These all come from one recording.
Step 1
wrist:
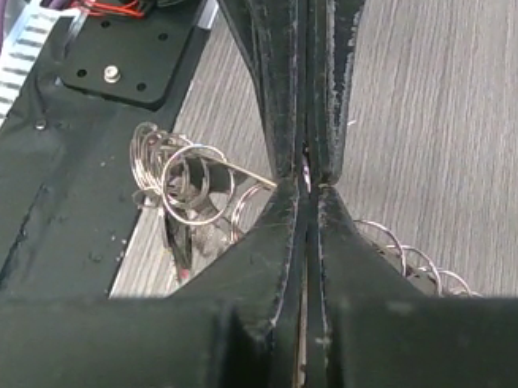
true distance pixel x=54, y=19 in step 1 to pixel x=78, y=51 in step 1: 4 cm
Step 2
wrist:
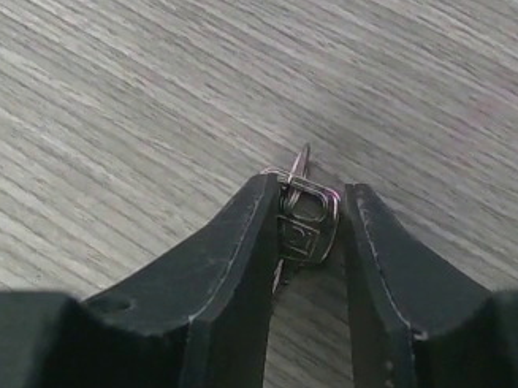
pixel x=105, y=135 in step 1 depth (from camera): 39 cm
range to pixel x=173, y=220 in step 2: 16 cm
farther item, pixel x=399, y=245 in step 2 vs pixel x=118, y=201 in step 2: pixel x=118, y=201 in step 2
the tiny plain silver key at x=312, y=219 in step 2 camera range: 15 cm
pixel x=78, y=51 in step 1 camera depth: 40 cm
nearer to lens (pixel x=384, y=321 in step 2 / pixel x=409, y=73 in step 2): pixel x=384, y=321 in step 2
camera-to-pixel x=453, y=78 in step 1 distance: 40 cm
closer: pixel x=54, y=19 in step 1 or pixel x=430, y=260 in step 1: pixel x=430, y=260 in step 1
